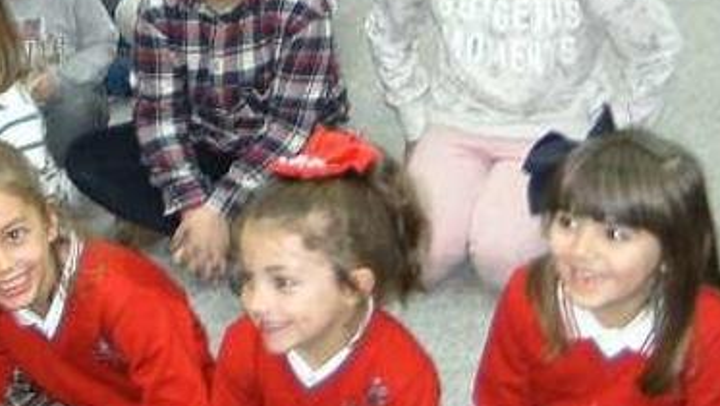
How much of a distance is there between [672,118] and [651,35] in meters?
0.58

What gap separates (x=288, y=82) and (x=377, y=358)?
3.05ft

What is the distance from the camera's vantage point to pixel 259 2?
2822 mm

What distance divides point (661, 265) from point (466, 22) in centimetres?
95

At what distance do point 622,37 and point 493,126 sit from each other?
283mm

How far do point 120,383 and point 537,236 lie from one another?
2.77ft

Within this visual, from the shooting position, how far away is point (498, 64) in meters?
2.89

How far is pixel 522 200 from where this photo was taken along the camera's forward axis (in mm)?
2863

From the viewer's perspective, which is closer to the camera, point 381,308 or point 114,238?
point 381,308

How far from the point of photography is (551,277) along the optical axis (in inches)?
82.2

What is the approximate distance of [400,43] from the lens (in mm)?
3024

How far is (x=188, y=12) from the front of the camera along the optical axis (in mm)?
2845

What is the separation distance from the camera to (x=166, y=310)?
2.21 metres

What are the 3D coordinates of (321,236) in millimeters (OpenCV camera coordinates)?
(-44, 39, 1966)

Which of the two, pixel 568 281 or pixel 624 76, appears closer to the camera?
pixel 568 281

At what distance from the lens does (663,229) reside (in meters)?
2.00

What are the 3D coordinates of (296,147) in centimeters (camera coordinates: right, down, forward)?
(-11, -9, 285)

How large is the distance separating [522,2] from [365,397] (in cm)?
100

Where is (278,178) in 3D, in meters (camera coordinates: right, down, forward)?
(-0.10, -0.03, 2.02)

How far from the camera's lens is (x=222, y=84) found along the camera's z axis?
2.88 meters
